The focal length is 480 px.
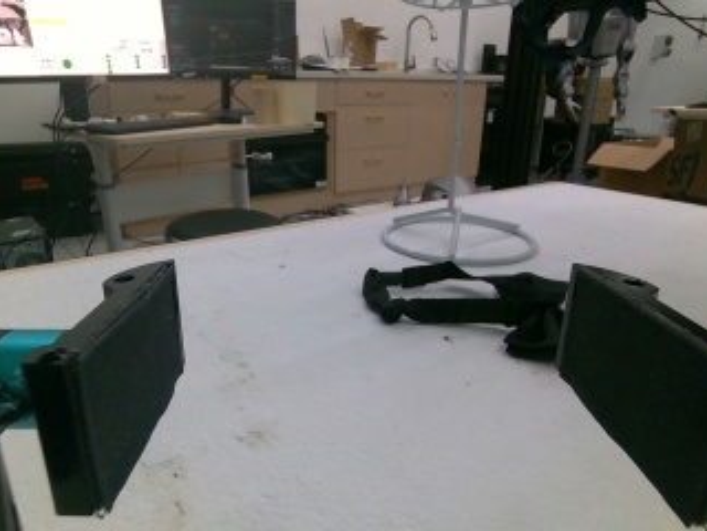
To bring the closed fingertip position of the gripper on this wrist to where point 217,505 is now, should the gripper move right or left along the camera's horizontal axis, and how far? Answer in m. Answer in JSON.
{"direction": "left", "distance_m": 0.049}

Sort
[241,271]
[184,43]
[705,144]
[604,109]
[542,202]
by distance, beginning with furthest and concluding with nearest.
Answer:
[604,109] > [705,144] > [184,43] > [542,202] > [241,271]

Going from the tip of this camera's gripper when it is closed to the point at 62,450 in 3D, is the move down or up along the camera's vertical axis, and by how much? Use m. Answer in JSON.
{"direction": "down", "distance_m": 0.017}

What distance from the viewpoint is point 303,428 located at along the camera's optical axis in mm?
200

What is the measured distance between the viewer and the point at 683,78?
3920 mm

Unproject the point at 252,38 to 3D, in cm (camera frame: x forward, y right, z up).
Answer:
(182.5, -39.0, 87.4)

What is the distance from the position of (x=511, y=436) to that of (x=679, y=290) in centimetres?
22.7

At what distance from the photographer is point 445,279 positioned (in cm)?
35.7

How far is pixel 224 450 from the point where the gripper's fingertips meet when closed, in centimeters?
11.1

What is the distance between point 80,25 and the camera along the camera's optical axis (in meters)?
1.39

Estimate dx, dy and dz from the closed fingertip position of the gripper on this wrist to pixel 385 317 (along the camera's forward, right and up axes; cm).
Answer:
(17.4, 1.6, -2.3)

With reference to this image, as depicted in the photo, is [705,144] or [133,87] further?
[133,87]

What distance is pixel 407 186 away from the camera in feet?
10.46

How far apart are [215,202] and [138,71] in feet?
2.05

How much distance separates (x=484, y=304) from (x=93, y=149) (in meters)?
1.68

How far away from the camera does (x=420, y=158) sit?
3195 mm

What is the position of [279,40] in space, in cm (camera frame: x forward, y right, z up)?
(187.9, -29.5, 88.8)

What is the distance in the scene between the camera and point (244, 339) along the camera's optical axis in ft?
0.88

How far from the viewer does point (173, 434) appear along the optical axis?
193 millimetres

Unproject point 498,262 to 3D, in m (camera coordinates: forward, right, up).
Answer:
(0.388, 0.114, 0.003)

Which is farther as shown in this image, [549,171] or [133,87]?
[549,171]

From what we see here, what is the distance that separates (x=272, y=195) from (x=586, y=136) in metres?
2.11

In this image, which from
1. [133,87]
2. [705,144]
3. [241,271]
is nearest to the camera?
[241,271]

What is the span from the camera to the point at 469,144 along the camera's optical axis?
132.76 inches

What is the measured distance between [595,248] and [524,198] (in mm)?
196

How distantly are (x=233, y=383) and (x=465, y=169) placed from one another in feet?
11.07
